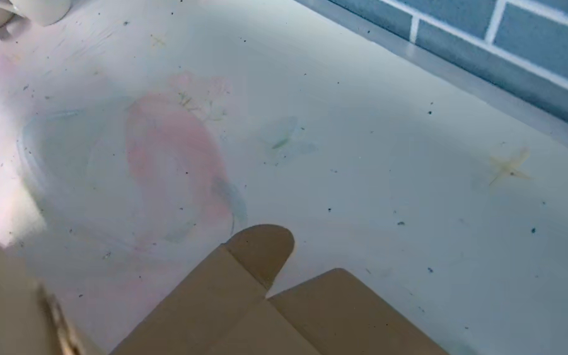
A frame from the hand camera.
In this photo, of the spot at pixel (x=466, y=5) and the spot at pixel (x=480, y=289), the one closer to the camera is the spot at pixel (x=480, y=289).
In the depth comparison of the spot at pixel (x=149, y=206) and the spot at pixel (x=183, y=313), the closer one is the spot at pixel (x=183, y=313).
In this image, the depth of the spot at pixel (x=482, y=172) is roughly 33.1cm.
